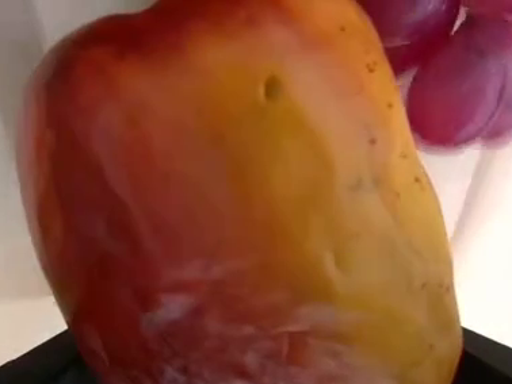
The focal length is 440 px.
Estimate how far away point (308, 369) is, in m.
0.067
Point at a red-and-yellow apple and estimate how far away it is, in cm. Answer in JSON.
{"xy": [240, 229], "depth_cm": 6.0}
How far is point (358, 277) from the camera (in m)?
0.063
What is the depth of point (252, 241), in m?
0.060
